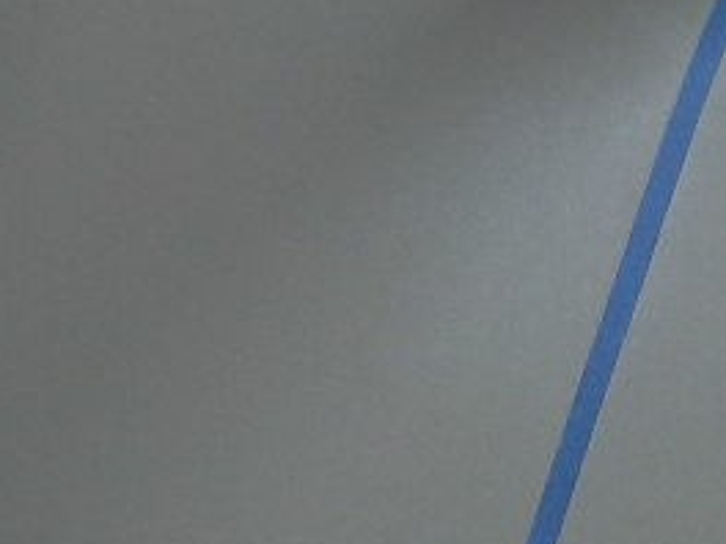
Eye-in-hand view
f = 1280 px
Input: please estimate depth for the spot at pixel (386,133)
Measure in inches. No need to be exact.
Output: 17
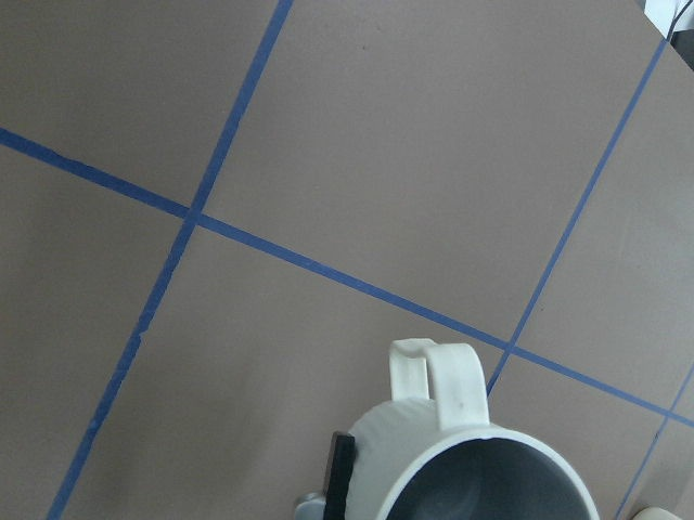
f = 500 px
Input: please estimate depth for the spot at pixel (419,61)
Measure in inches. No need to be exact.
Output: 18
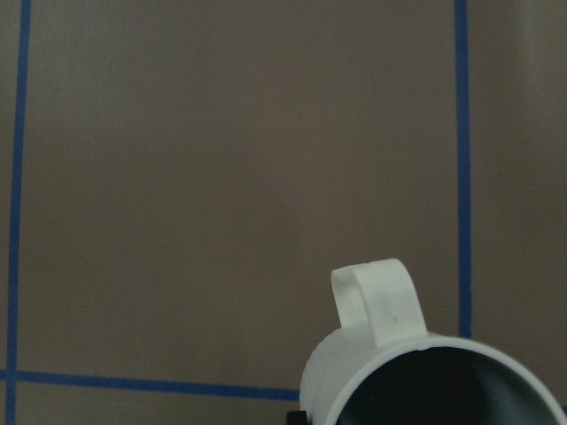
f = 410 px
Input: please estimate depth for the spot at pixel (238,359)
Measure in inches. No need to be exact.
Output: 14
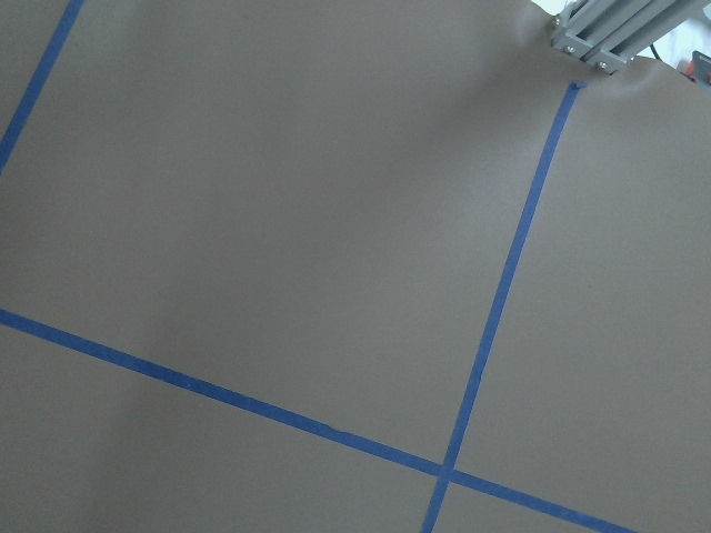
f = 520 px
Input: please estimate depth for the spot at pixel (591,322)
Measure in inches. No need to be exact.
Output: 17
